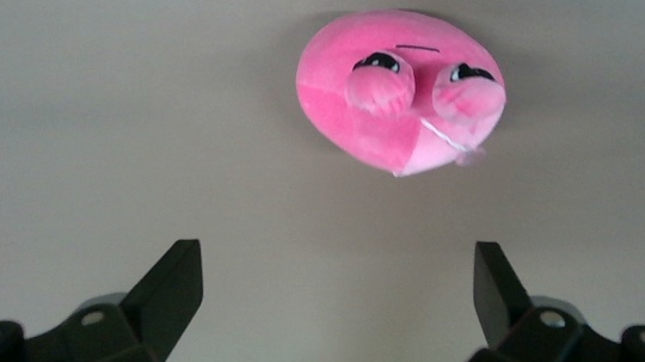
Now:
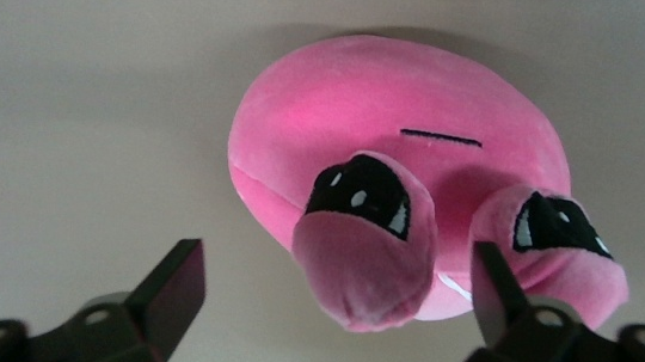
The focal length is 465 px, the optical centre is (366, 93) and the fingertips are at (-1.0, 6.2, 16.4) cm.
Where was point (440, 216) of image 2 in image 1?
[417, 82]
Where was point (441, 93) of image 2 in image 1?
[417, 28]
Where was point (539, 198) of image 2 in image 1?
[465, 65]
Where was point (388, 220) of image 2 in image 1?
[389, 67]
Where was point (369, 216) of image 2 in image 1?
[380, 66]
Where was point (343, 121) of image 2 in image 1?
[365, 44]
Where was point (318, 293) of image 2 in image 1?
[358, 97]
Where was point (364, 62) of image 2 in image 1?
[374, 16]
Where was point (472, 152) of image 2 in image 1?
[434, 54]
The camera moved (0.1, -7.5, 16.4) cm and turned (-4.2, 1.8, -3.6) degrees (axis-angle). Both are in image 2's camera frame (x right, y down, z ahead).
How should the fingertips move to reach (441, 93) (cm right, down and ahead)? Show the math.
Same point in image 1: (417, 28)
Lens distortion: small
Without the rotation = (417, 28) rotated by (4.2, -1.8, 3.6) degrees = (408, -4)
Parallax in y = -4 - 93 = -97 px
Pixels from centre = -4 - 93 = -97 px
Depth = (focal length * move down - pixels from centre * move ahead) / parallax = (465 * (-7.5) - (-97) * 16.4) / (-97) = (-3487.5 - (-1590.8)) / (-97) = -1896.7 / (-97) = 19.6 cm
Right of the camera = (x - centre x) * depth / focal length = (441 - 366) * 19.6 / 465 = 3.2 cm
Down from the camera = (y - centre y) * depth / focal length = (93 - 93) * 19.6 / 465 = 0.0 cm
Offset = (right, down, depth) - fingertips = (3.2, 0.0, 19.6) - (-1.0, 6.2, 16.4) = (4.2, -6.2, 3.2) cm
If I closed now, would that point be between the fingertips? no
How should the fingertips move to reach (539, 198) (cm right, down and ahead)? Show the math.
Same point in image 1: (465, 65)
Lens distortion: small
Without the rotation = (465, 65) rotated by (4.2, -1.8, 3.6) degrees = (453, 37)
Parallax in y = 37 - 198 = -161 px
Pixels from centre = 37 - 93 = -56 px
Depth = (focal length * move down - pixels from centre * move ahead) / parallax = (465 * (-7.5) - (-56) * 16.4) / (-161) = (-3487.5 - (-918.4)) / (-161) = -2569.1 / (-161) = 16.0 cm
Right of the camera = (x - centre x) * depth / focal length = (539 - 366) * 16.0 / 465 = 6.0 cm
Down from the camera = (y - centre y) * depth / focal length = (198 - 93) * 16.0 / 465 = 3.6 cm
Offset = (right, down, depth) - fingertips = (6.0, 3.6, 16.0) - (-1.0, 6.2, 16.4) = (7.0, -2.6, -0.4) cm
If I closed now, would that point be between the fingertips? no
